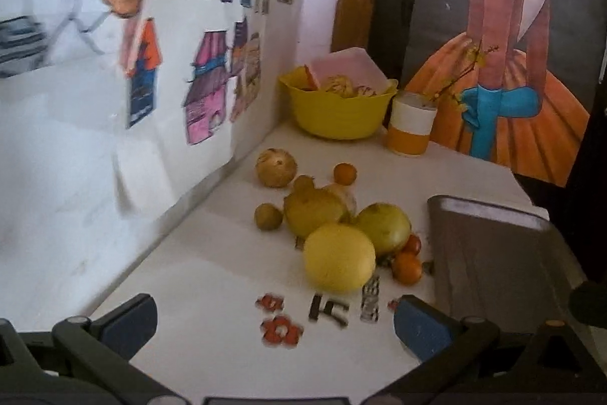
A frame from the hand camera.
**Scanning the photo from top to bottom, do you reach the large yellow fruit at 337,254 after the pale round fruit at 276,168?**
yes

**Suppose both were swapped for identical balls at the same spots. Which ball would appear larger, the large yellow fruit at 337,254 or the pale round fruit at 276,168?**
the large yellow fruit

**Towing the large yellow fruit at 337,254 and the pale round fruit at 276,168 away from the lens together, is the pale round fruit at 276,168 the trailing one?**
no

